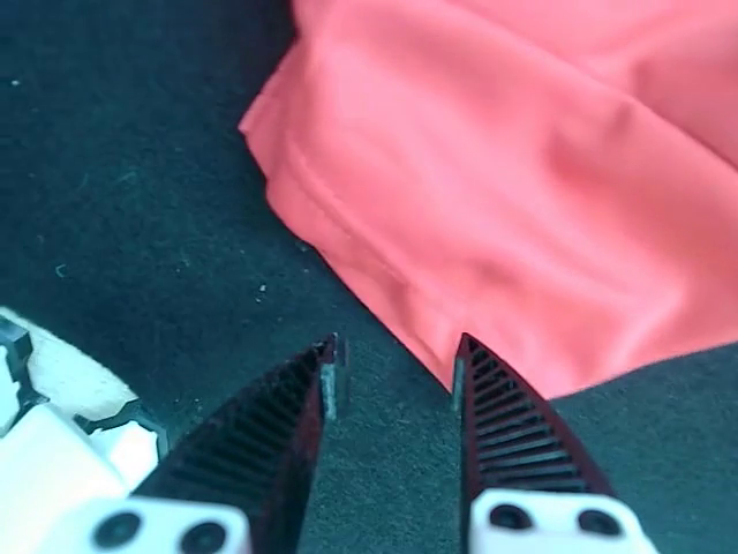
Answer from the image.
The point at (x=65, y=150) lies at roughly 5.7 inches from the camera.
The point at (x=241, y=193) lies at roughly 5.7 inches from the camera.
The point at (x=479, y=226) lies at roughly 5.4 inches from the camera.
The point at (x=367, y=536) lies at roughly 8.1 inches from the camera.
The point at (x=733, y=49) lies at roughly 4.6 inches from the camera.
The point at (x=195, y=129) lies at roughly 5.5 inches from the camera.
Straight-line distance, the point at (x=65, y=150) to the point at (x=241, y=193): 1.9 inches.
